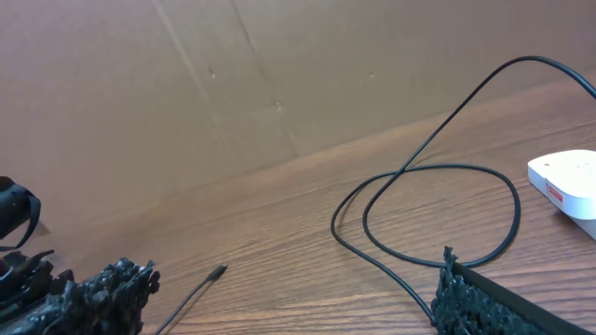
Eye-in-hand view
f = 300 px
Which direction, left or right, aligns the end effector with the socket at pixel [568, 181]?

The socket at pixel [568, 181]? right.

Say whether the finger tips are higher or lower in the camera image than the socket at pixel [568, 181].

The finger tips are lower in the camera image.

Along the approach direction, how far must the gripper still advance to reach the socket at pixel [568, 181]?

16.0cm ahead.

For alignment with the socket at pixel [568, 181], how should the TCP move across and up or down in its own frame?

It's 23.5cm right and 4.9cm down.

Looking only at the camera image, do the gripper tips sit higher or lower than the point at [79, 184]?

The gripper tips are lower in the camera image.

